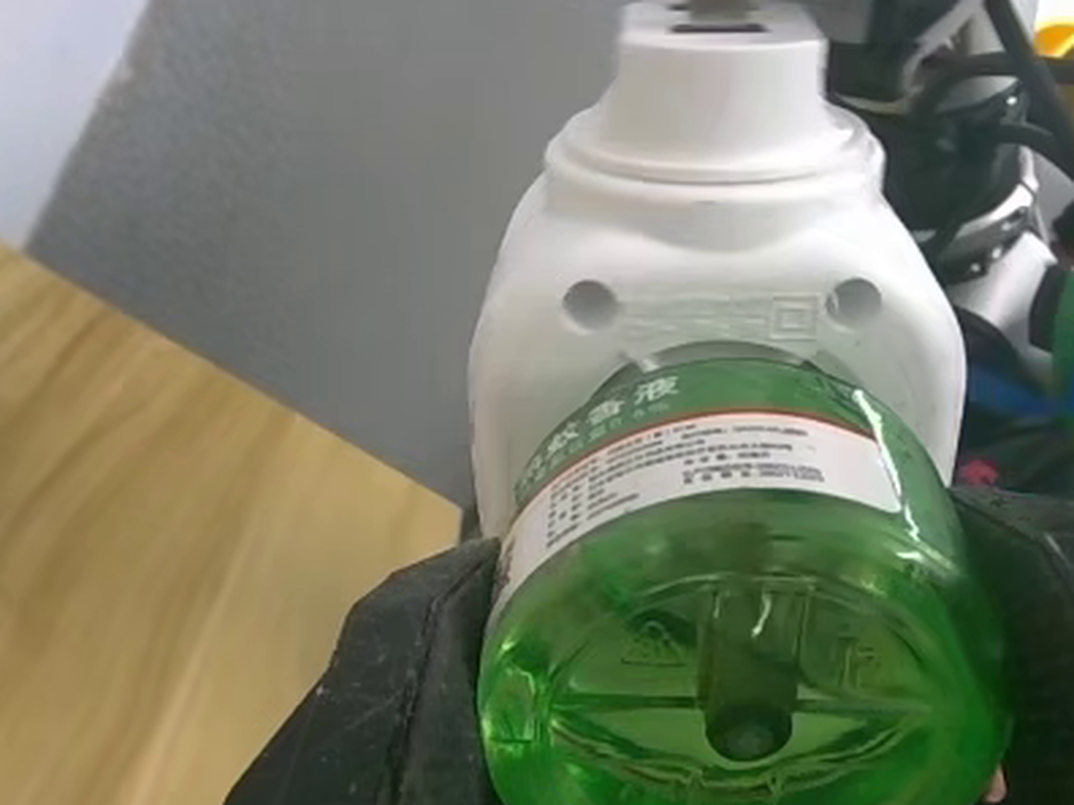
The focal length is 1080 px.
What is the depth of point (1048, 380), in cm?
34.2
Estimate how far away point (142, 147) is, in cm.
67.6
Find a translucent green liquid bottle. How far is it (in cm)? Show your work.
Pixel: (741, 662)
Endpoints: (486, 655), (982, 604)
Size in pixels = sqrt((982 - 486)^2 + (655 - 604)^2) = 499 px
Physical size: about 3.8 cm
Distance from the camera = focal length * physical size / size in pixels = 1080 * 3.8 / 499 = 8.2 cm
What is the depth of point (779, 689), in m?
0.08
